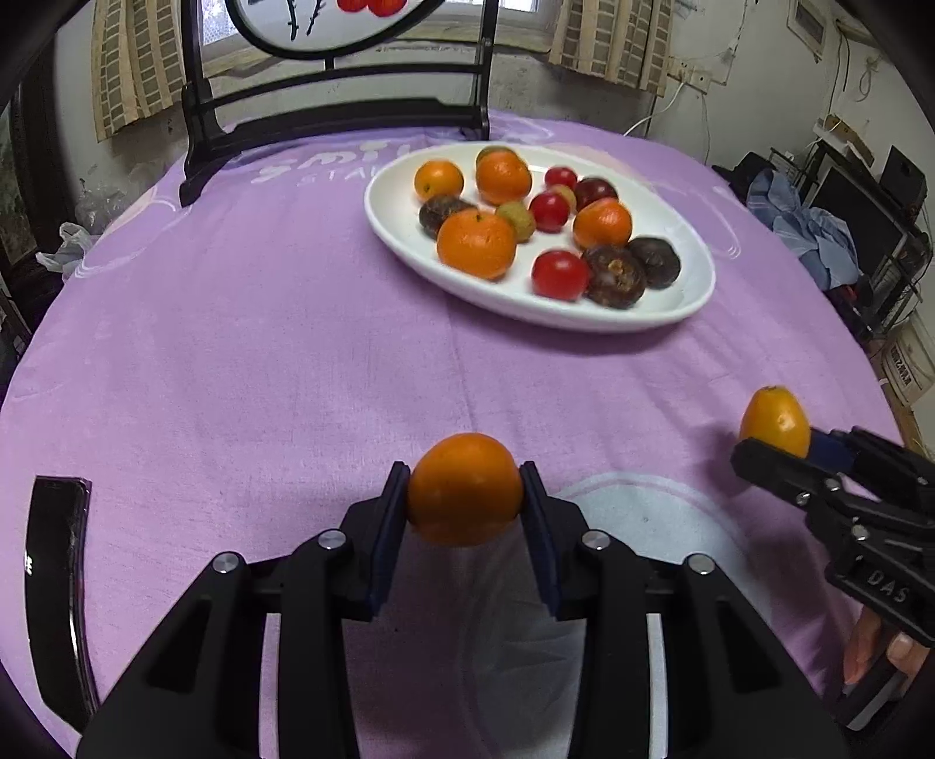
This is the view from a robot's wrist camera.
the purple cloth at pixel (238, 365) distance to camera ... 15.9cm
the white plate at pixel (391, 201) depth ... 22.5cm
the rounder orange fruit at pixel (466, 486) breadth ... 3.5cm
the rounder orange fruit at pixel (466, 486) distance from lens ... 9.9cm
